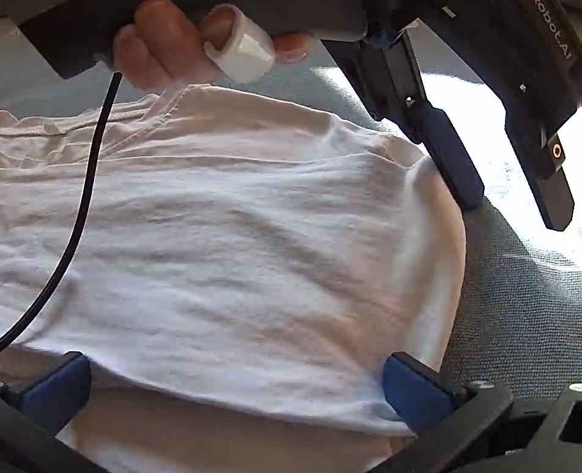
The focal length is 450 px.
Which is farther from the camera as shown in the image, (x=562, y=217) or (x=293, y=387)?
(x=562, y=217)

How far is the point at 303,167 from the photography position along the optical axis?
0.748 feet

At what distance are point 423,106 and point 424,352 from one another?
124 mm

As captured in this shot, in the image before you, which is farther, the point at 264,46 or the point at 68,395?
the point at 264,46

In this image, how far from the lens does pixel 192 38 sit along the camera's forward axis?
0.451 ft

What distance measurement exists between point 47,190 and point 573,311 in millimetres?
271

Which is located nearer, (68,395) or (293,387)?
(68,395)

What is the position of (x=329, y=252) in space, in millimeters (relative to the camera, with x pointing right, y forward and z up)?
(15, 181, -6)

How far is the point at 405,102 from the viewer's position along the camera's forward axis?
212 mm

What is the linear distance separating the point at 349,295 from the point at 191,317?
0.057 metres

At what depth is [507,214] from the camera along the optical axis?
0.684 ft

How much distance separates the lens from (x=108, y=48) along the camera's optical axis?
14.0 centimetres

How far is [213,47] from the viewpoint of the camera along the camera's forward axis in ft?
0.458

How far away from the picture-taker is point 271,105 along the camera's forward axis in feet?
0.890

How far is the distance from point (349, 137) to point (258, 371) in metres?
0.151

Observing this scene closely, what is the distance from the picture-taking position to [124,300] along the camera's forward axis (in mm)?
166

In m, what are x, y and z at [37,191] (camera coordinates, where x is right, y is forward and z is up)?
(-0.144, 0.231, 0.027)
